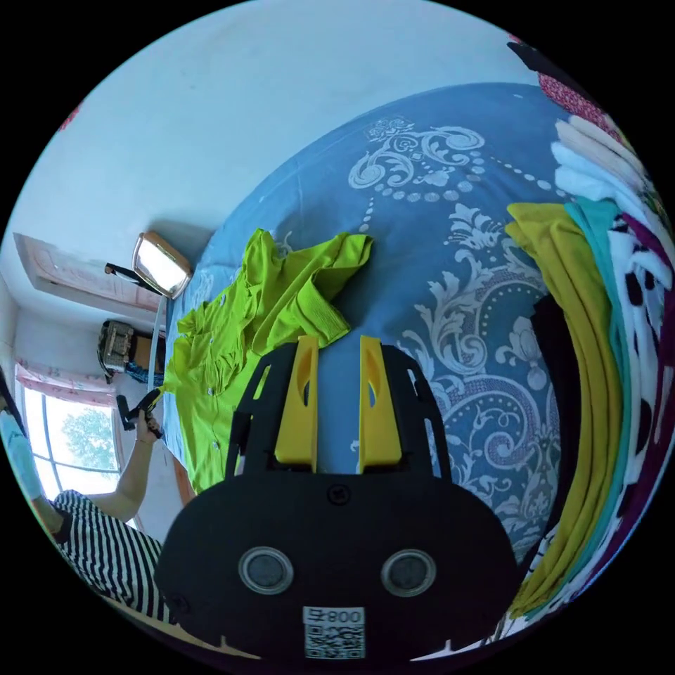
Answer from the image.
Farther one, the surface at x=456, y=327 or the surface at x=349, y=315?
The surface at x=349, y=315

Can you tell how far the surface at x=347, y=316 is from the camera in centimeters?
~20.8 cm

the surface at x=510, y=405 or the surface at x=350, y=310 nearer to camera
The surface at x=510, y=405

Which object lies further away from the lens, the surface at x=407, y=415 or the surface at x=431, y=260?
The surface at x=431, y=260

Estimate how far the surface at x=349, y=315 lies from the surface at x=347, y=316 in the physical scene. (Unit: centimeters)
~0.2 cm

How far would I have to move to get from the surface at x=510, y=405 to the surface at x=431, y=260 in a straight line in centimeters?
~14.1 cm

